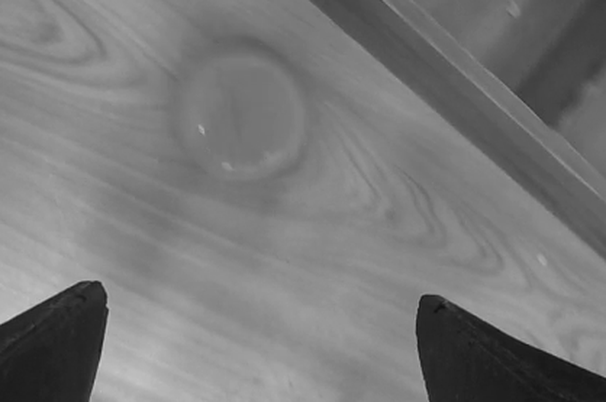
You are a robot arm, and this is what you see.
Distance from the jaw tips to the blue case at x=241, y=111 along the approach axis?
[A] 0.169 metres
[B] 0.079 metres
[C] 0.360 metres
B
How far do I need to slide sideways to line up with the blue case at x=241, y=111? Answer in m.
Left: 0.008 metres.
